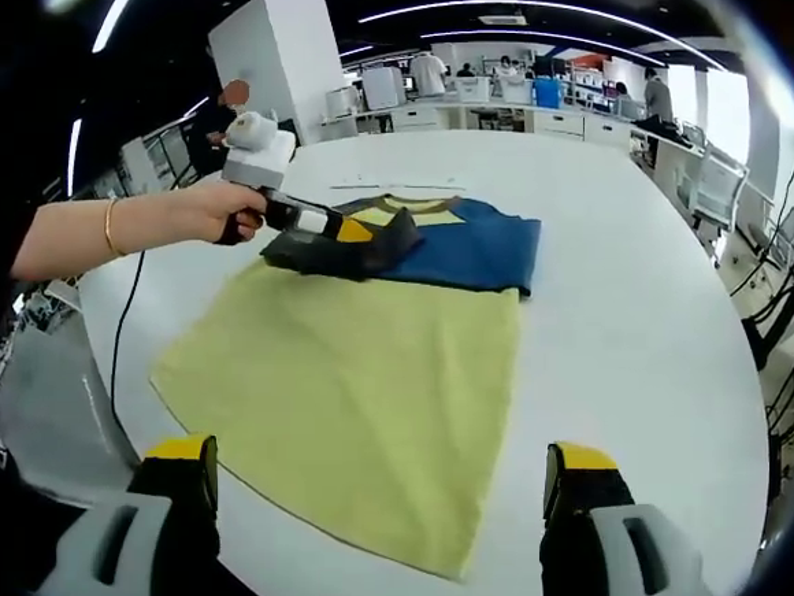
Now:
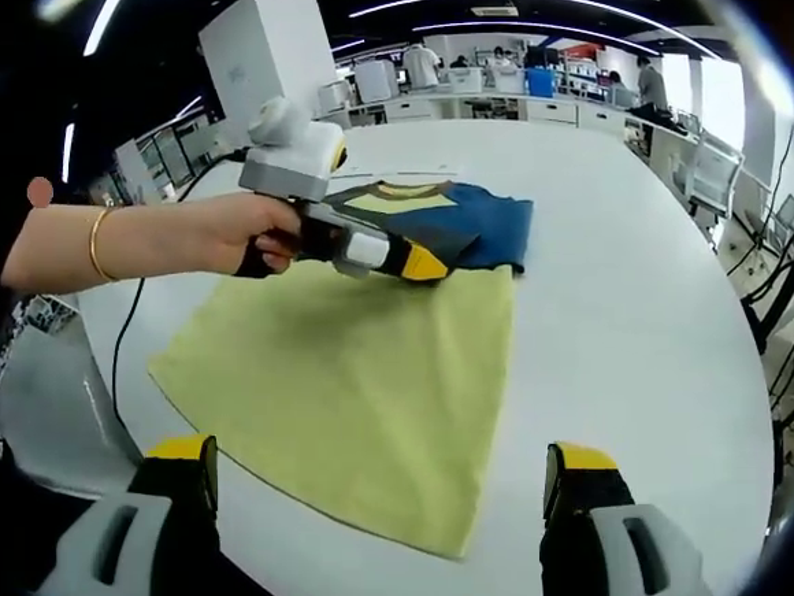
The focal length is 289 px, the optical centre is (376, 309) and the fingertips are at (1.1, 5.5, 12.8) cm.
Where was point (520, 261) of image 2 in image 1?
[527, 283]
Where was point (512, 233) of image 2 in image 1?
[520, 254]
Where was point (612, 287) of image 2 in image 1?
[617, 310]
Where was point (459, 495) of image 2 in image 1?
[459, 518]
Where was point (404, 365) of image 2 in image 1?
[405, 384]
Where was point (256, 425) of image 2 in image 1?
[255, 439]
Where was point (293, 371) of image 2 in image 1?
[292, 386]
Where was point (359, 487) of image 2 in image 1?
[357, 505]
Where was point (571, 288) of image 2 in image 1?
[577, 312]
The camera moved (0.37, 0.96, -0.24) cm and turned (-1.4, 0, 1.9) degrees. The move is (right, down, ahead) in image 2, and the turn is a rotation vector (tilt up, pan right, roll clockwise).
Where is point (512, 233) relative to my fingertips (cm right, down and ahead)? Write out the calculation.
Same point in image 1: (520, 254)
Lens distortion: too large to triangulate
Depth by eye ≈ 27.4 cm
Right of the camera ≈ 14.3 cm
Down from the camera ≈ -8.0 cm
Offset = (right, down, depth) − fingertips = (14.3, -8.0, 27.4) − (1.1, 5.5, 12.8) = (13.2, -13.5, 14.6) cm
If I closed now, would that point be between the fingertips? no
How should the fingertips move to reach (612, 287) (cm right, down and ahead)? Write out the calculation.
Same point in image 1: (617, 310)
Lens distortion: too large to triangulate
Depth by eye ≈ 20.5 cm
Right of the camera ≈ 22.2 cm
Down from the camera ≈ -2.1 cm
Offset = (right, down, depth) − fingertips = (22.2, -2.1, 20.5) − (1.1, 5.5, 12.8) = (21.1, -7.6, 7.7) cm
If I closed now, would that point be between the fingertips? no
